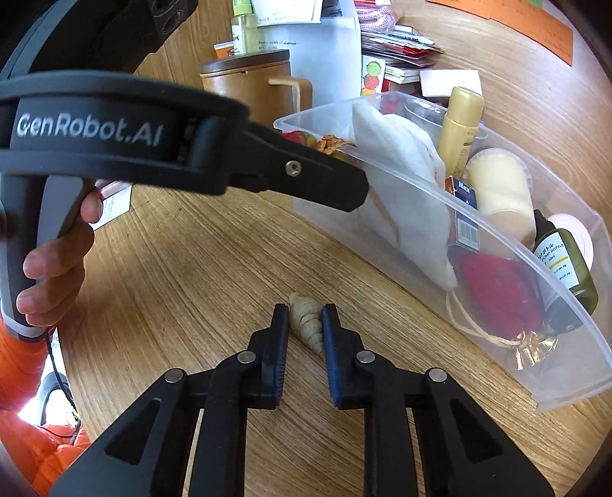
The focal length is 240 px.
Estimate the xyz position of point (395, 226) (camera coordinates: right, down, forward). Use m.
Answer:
(0.048, -0.014, 0.113)

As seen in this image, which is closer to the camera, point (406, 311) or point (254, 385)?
point (254, 385)

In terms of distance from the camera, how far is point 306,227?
0.565 feet

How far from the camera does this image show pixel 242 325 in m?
0.128

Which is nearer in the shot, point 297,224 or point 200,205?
point 297,224

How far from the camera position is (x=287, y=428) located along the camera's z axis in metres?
0.092

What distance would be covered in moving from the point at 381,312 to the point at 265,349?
76mm

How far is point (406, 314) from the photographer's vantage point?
5.00 inches

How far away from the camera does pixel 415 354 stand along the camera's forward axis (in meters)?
0.112

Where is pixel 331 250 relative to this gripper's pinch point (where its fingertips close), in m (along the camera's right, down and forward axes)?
(0.019, -0.039, 0.029)

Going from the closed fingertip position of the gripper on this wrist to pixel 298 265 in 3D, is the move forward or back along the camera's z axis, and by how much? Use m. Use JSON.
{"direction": "forward", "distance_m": 0.023}

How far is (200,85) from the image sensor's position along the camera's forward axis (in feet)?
0.891

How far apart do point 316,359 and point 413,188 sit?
0.311ft

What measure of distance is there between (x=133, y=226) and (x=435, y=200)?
242 millimetres

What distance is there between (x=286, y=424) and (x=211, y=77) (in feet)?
0.842

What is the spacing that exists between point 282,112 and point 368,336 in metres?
0.200

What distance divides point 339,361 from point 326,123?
0.150 m

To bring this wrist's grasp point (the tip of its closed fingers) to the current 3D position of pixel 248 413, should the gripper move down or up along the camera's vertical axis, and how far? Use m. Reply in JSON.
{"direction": "down", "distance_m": 0.044}

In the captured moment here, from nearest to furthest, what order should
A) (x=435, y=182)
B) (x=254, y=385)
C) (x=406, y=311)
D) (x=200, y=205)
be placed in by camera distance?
(x=254, y=385)
(x=435, y=182)
(x=406, y=311)
(x=200, y=205)

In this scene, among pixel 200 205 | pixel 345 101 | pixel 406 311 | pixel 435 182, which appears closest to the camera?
pixel 435 182

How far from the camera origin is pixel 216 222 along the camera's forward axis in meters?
0.181

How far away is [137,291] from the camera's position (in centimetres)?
14.2

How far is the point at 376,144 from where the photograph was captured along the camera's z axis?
8.8cm

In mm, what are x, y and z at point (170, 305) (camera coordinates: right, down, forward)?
(-86, 34, 136)

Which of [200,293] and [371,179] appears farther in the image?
[200,293]

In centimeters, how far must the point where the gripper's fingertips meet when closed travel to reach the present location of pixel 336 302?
2.1

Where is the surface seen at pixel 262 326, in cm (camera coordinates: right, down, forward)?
(-2.2, 4.1, 12.7)
